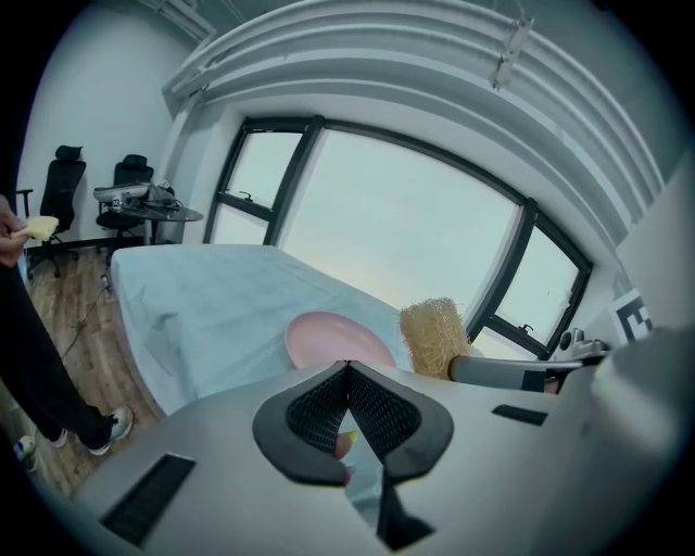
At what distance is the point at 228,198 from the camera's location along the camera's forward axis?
4.383 ft

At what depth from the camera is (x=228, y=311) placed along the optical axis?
308 mm

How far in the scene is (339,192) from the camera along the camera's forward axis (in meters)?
1.107

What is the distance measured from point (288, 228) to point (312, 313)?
1.074m

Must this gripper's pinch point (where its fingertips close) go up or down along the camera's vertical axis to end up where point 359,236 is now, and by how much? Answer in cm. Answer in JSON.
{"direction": "up", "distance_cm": 35.2}

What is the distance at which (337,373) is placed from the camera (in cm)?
9.0

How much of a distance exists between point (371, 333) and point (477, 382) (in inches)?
13.41

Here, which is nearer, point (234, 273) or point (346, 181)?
point (234, 273)

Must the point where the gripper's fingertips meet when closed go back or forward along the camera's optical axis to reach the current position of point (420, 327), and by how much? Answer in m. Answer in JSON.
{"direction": "forward", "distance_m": 0.026}

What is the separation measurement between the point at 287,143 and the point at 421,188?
1168 mm

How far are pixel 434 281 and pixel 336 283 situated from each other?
0.689 m

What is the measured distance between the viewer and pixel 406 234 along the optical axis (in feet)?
3.376

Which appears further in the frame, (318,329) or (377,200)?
(377,200)

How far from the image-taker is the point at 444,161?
862 mm

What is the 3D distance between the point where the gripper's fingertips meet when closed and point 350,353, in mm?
277

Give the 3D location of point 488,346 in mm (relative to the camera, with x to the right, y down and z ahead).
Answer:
(1031, 498, 922)

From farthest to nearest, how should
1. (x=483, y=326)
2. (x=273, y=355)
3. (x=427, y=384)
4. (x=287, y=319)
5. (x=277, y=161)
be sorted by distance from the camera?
1. (x=277, y=161)
2. (x=483, y=326)
3. (x=287, y=319)
4. (x=273, y=355)
5. (x=427, y=384)

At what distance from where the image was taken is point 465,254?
3.088 ft

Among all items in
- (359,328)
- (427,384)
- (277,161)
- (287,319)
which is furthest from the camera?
(277,161)

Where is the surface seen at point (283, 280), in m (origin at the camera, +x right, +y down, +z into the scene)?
(-0.229, 0.007, 0.576)

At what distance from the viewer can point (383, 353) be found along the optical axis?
374 mm

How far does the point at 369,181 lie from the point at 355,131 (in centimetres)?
43.0

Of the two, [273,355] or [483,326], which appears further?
[483,326]

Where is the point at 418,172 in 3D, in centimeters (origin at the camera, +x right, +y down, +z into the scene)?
(48.5, -72.2, 93.8)

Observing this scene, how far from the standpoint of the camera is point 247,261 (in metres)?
0.594

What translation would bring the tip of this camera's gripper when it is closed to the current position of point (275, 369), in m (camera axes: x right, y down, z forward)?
(-0.126, 0.097, 0.128)

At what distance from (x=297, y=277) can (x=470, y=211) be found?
1.140 meters
